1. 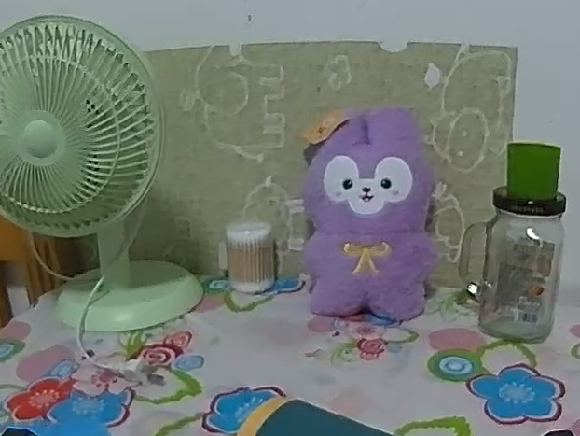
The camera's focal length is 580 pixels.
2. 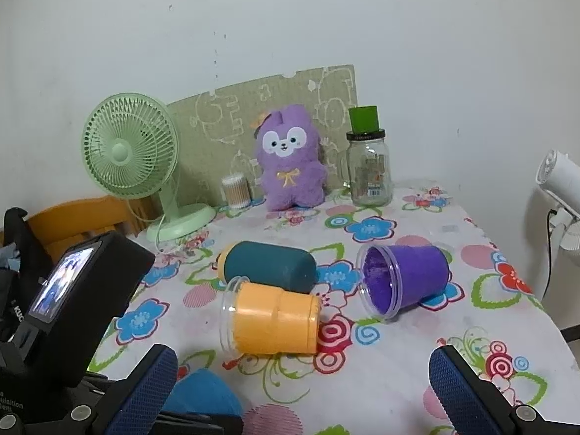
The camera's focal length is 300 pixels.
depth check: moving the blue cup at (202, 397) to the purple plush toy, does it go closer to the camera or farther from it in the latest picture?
farther
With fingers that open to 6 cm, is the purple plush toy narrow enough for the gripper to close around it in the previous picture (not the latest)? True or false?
false
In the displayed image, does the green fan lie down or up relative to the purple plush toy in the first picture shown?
up
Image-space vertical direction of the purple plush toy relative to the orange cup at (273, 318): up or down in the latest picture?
up
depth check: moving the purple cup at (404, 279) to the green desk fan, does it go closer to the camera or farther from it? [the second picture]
farther
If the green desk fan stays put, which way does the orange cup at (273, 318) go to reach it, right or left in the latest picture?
left
